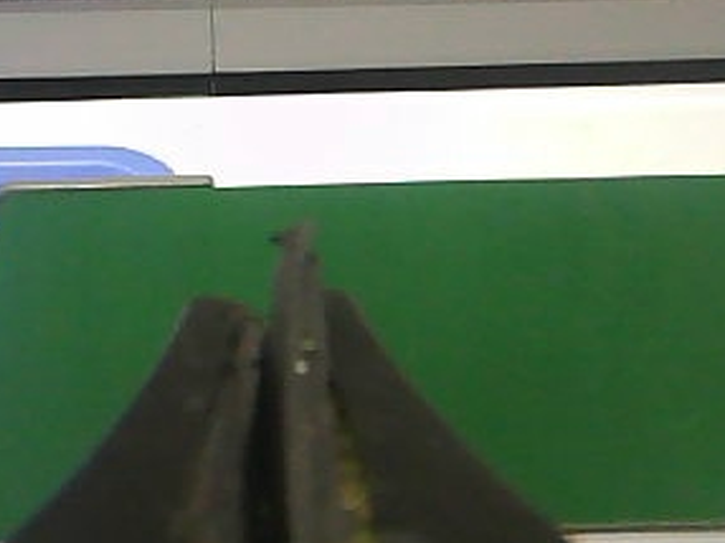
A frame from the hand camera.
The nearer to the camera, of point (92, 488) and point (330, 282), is point (92, 488).
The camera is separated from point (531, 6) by five hundred ninety-eight millimetres.
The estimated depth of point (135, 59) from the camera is six hundred three millimetres.
